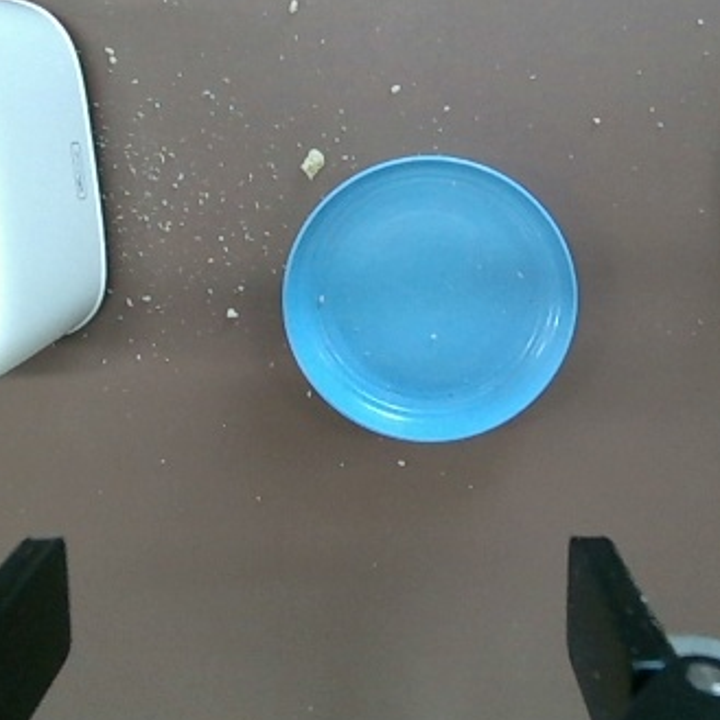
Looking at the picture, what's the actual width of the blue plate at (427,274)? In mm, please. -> 196 mm
